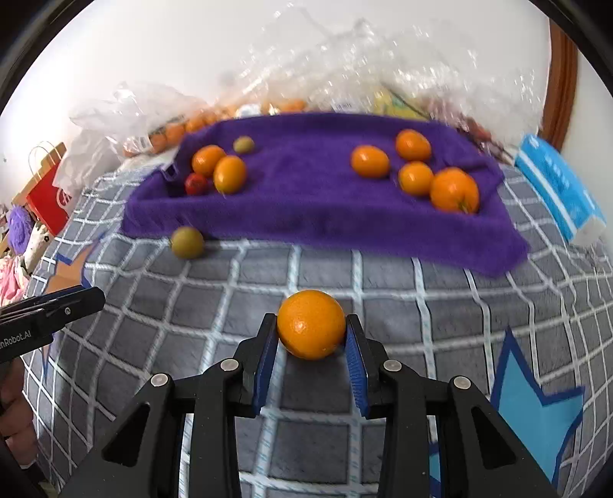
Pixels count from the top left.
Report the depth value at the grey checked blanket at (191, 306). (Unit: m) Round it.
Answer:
It's about 0.15 m away.
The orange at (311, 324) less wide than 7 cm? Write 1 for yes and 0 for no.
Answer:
1
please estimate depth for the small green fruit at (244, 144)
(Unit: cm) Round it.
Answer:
Depth: 26 cm.
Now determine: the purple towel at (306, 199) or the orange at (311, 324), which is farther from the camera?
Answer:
The purple towel is the farther one.
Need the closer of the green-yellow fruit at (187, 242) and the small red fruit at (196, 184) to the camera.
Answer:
The green-yellow fruit, it seems.
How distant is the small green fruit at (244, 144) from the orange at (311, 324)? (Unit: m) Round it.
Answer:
0.25 m
